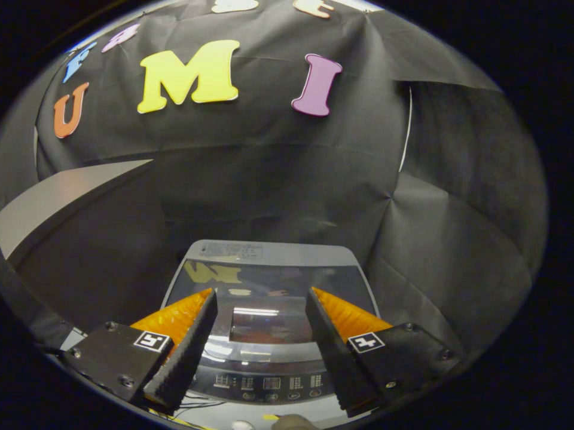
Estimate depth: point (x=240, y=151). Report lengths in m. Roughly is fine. 0.63 m
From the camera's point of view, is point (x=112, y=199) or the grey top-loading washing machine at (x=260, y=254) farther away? the grey top-loading washing machine at (x=260, y=254)
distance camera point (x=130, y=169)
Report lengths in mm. 218 mm
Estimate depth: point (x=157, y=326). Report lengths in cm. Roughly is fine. 7 cm
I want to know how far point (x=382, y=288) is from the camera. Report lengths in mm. 685 mm
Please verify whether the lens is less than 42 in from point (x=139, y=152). yes
